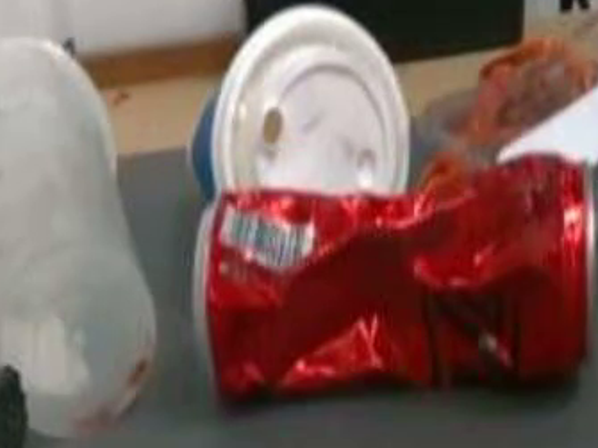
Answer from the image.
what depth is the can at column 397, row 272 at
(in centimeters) 29.7 centimeters.
